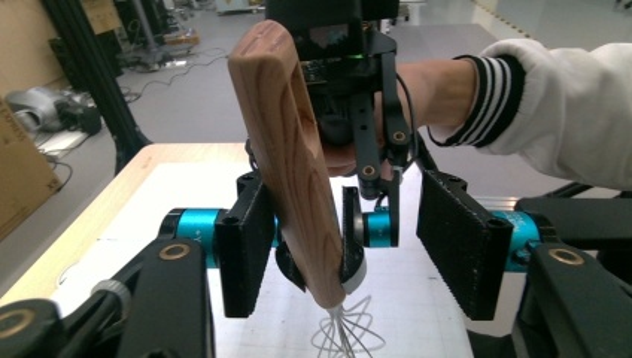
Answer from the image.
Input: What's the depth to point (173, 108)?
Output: 230.7 cm
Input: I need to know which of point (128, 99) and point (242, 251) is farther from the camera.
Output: point (128, 99)
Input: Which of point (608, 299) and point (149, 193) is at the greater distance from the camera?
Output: point (149, 193)
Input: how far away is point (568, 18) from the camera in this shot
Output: 287.2 cm
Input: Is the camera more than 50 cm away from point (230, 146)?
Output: yes
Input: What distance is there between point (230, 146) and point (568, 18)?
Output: 354.4 cm
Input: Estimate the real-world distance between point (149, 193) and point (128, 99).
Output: 233.4 cm
